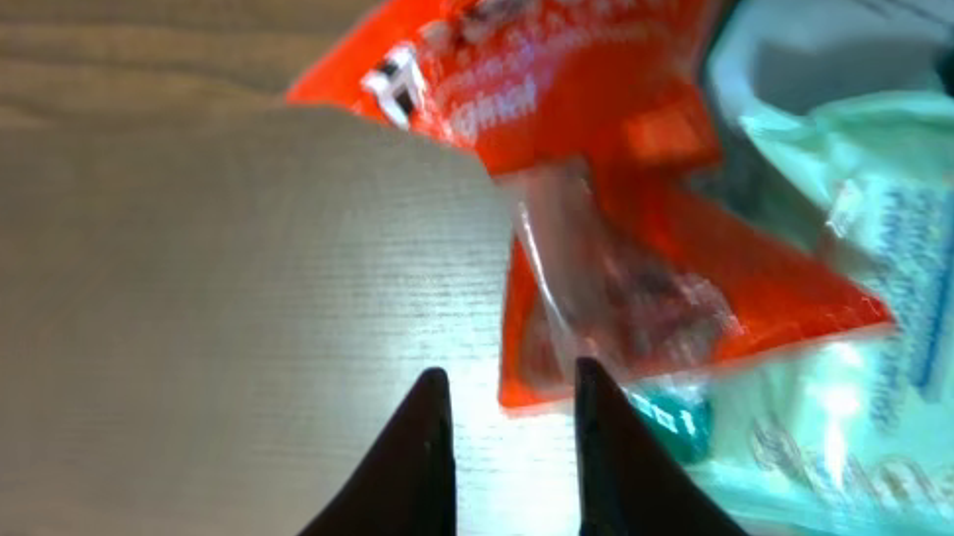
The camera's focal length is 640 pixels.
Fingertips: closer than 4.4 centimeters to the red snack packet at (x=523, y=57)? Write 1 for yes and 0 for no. 0
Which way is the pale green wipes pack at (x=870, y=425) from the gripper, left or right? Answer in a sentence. Compared with the jaws, the pale green wipes pack at (x=870, y=425) is off to the right.
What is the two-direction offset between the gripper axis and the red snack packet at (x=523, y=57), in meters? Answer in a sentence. In the gripper frame, pointing the fingers straight at the red snack packet at (x=523, y=57) calls for a shift of 0.006 meters right and 0.033 meters up.
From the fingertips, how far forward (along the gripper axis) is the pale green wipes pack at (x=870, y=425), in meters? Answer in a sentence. The forward offset of the pale green wipes pack at (x=870, y=425) from the gripper's fingertips along the gripper's pointing direction is 0.051 meters.
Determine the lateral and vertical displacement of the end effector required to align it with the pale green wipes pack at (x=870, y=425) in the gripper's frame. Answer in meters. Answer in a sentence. To center the pale green wipes pack at (x=870, y=425) on the tool axis, the gripper moves 0.096 meters right and 0.053 meters down.
